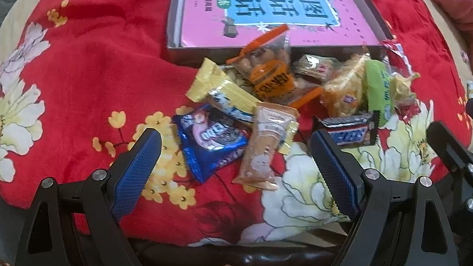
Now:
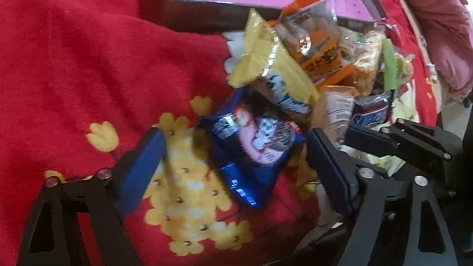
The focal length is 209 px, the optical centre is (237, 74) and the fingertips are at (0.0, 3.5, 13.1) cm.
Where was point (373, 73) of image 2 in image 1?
[344, 94]
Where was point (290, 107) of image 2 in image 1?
[240, 117]
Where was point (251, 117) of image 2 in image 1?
[206, 119]
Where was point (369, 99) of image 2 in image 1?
[343, 118]
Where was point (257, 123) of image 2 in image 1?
[211, 124]
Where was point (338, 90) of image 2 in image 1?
[273, 107]
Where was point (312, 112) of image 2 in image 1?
[255, 121]
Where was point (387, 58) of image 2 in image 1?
[371, 79]
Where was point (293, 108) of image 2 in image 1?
[243, 118]
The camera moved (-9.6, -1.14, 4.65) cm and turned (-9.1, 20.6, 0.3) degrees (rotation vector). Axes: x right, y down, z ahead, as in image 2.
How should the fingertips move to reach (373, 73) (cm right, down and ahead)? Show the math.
In image 1: (344, 94)
Lens distortion: too large to triangulate
Depth ≈ 16.8 cm
Right of the camera ≈ 12.9 cm
Down from the camera ≈ -0.1 cm
Offset = (right, down, depth) − fingertips = (12.9, -0.1, 16.8) − (0.0, 3.5, 13.1) = (12.9, -3.6, 3.7) cm
Between the fingers? no
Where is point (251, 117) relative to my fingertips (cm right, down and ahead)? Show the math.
In image 1: (206, 119)
Lens distortion: small
Corrected for the turn = (206, 119) rotated by (9.1, -20.6, -0.3) degrees = (123, 89)
Shift in x = 123 − 251 = -128 px
Pixels from centre = 123 − 237 = -114 px
Depth = (focal length × move right − pixels from centre × move ahead) ÷ shift = (209 × (-9.6) − (-114) × 4.65) ÷ (-128) = (-2006.4 − (-530.1)) ÷ (-128) = -1476.3 ÷ (-128) = 11.5 cm
Right of the camera = (x − centre x) × depth ÷ focal length = (251 − 237) × 11.5 ÷ 209 = 0.8 cm
Down from the camera = (y − centre y) × depth ÷ focal length = (117 − 74) × 11.5 ÷ 209 = 2.4 cm
Offset = (right, down, depth) − fingertips = (0.8, 2.4, 11.5) − (0.0, 3.5, 13.1) = (0.8, -1.1, -1.6) cm
Between the fingers? maybe
